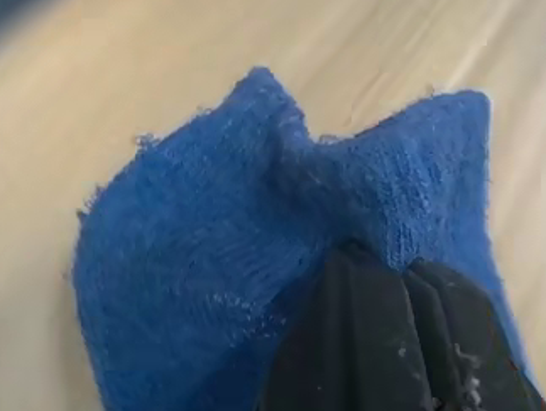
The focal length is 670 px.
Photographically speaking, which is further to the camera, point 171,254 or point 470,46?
point 470,46

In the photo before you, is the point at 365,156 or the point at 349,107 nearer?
the point at 365,156

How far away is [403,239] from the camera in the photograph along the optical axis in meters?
0.096

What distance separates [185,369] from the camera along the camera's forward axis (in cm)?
10.4

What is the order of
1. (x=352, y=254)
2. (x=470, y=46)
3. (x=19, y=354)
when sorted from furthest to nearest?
(x=470, y=46) → (x=19, y=354) → (x=352, y=254)

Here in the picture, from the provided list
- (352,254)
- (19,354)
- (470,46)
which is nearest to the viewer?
(352,254)

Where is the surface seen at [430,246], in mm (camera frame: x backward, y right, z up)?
(-99, 24, -6)

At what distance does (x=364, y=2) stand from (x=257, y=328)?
0.460 feet

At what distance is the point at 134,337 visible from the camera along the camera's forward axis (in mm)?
110

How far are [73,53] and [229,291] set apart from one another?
111mm

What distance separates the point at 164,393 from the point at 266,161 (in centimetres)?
4.1

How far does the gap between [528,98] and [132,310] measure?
0.138 m

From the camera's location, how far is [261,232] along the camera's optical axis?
0.109m

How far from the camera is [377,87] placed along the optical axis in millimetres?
193

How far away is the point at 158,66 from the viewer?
190 mm

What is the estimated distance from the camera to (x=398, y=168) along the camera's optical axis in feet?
0.328

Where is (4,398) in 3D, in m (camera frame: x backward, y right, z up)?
(-0.142, -0.056, -0.041)

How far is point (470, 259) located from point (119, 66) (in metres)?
0.121

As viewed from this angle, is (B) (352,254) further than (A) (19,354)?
No

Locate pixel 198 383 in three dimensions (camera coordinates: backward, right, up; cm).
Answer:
(-10.2, -1.1, -2.7)

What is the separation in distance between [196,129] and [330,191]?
0.033m

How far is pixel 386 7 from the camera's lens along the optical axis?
210 mm

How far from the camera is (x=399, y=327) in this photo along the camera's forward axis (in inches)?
2.73
